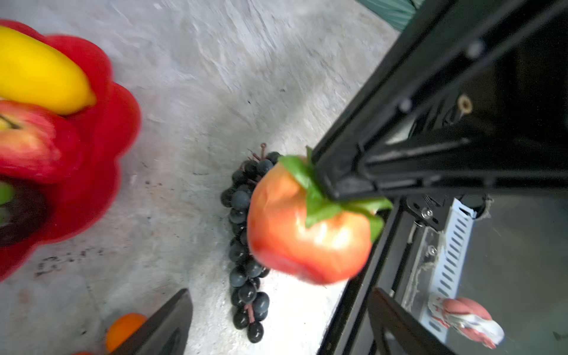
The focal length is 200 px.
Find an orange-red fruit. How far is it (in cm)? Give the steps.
Position in the image: (322, 253)
Opposite edges: (251, 201), (360, 270)
Size in the image = sqrt((360 - 251)^2 + (270 - 201)^2) = 129 px
Physical size ≈ 5.2 cm
Distance from the camera = focal length * physical size / size in the image = 200 * 5.2 / 129 = 8.1 cm
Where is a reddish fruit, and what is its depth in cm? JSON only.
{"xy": [52, 153], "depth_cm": 18.3}
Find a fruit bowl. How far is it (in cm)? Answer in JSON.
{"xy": [107, 123], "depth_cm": 23.5}
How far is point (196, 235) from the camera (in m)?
0.235
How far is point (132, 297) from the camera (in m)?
0.206
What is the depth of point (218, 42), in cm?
32.3
